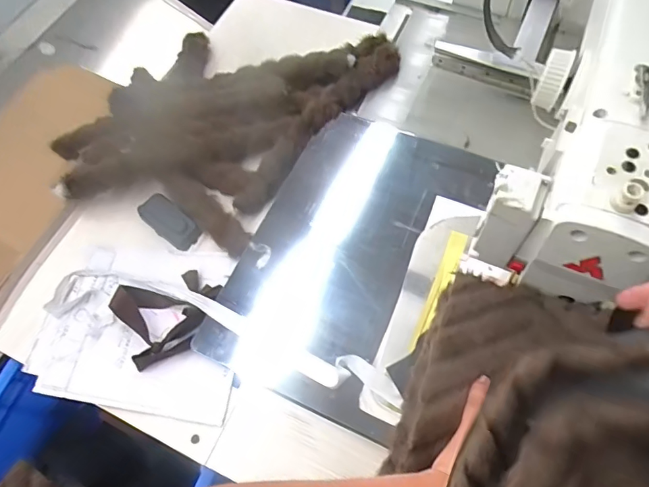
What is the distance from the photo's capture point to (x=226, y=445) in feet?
1.986

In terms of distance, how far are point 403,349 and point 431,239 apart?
163mm

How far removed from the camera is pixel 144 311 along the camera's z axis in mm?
668

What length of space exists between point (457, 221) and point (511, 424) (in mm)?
411

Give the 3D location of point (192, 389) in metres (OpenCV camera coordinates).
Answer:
(-0.176, 0.195, 0.634)

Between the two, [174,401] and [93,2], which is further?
[93,2]

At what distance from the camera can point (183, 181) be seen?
2.523 feet

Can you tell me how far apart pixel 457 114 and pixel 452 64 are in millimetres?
84

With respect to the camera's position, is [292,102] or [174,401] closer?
[174,401]

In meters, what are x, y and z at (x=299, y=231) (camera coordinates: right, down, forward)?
(-0.038, -0.018, 0.719)

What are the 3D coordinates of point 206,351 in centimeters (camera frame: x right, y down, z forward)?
(-16.1, 14.7, 64.7)

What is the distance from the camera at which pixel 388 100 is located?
32.38 inches

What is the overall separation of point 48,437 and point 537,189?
0.790 meters

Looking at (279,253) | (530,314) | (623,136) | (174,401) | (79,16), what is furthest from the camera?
(79,16)

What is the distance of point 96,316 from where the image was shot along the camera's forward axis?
67.8 cm

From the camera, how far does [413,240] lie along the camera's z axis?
2.251 ft

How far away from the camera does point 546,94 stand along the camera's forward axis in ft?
1.835

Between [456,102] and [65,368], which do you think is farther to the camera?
[456,102]

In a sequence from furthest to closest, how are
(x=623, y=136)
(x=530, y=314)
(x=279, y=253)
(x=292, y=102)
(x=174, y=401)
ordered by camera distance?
(x=292, y=102)
(x=279, y=253)
(x=174, y=401)
(x=530, y=314)
(x=623, y=136)

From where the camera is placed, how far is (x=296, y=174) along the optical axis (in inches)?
29.76

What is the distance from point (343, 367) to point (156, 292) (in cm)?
29.9

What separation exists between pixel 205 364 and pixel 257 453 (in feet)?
0.440

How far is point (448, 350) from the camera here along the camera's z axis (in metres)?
0.489
